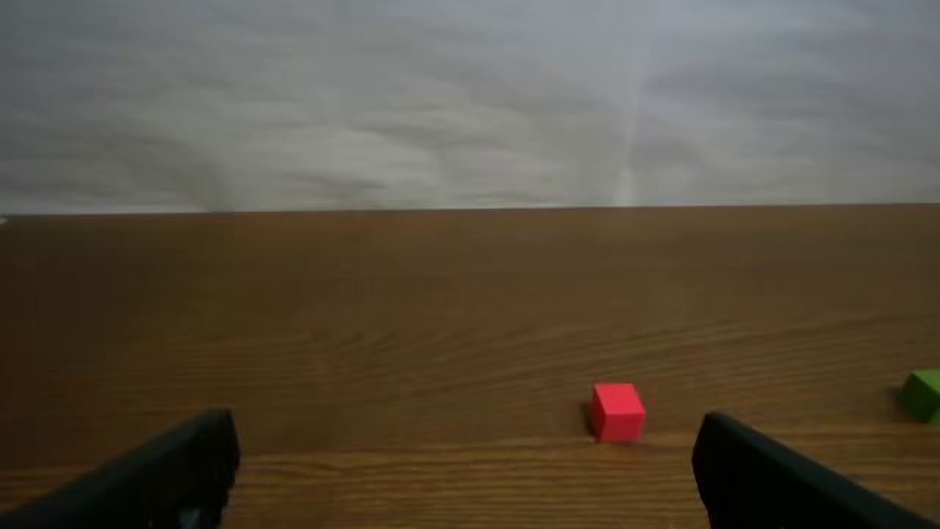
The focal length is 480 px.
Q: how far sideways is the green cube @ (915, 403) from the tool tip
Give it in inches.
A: 12.2 inches to the right, approximately.
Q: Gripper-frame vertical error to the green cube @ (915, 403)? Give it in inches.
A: It's 6.4 inches down.
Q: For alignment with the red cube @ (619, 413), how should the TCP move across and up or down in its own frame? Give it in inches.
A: The gripper should go 3.6 inches to the right and 5.7 inches down.
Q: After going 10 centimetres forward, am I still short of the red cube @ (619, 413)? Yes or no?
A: Yes
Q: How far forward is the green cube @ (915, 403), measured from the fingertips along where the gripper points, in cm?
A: Roughly 20.5 centimetres ahead of the tips.
